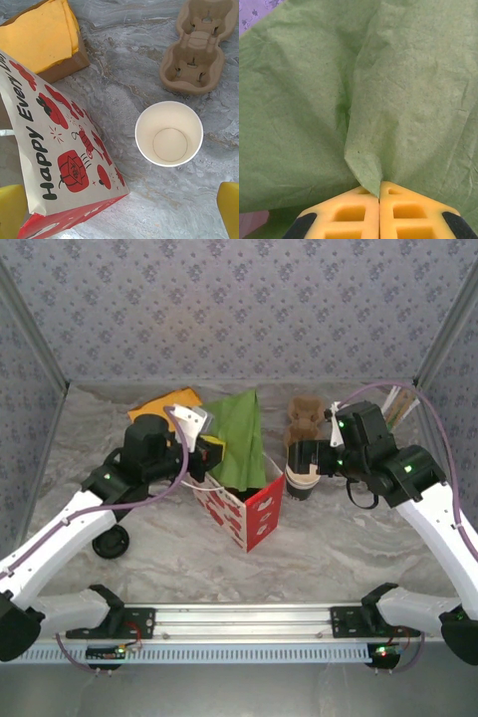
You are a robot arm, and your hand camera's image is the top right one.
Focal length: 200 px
<question>How much farther forward along the gripper's pointing direction is the green paper @ (423, 90) than the fingertips?</question>
<answer>Approx. 4.1 cm.</answer>
<question>sideways and vertical correction to aim the gripper at the green paper @ (423, 90)?</question>
<answer>2.6 cm right and 3.9 cm up, then it's aligned.</answer>
